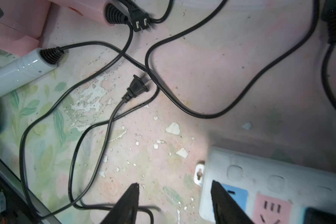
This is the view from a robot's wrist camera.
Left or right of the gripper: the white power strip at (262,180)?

right

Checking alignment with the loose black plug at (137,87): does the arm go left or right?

left

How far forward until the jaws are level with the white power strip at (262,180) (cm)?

3.1 cm

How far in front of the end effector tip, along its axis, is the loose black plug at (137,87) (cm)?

12.3 cm

